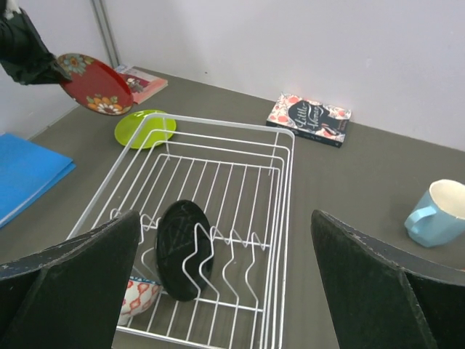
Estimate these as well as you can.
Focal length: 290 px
Q1. Between the dark book seen at 314,120 and the light-blue mug seen at 434,223, which is at greater depth?
A1. dark book

Q2. Please estimate the real-world length of the dark book seen at 314,120, taking its longest visible dimension. Answer in mm. Just the number.
A2. 193

Q3. How far is the dark book seen at 314,120 to the light-blue mug seen at 434,223? Answer in mm. Just the number.
A3. 373

